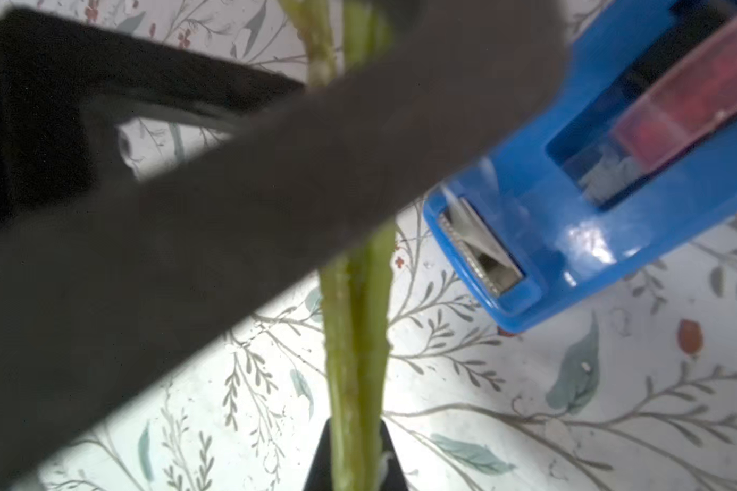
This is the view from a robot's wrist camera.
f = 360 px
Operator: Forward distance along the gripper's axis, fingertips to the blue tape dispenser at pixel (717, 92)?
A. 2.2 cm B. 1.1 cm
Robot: B
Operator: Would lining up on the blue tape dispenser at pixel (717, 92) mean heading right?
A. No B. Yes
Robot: B
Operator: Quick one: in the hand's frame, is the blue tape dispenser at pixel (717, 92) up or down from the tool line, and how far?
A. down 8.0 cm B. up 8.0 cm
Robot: B
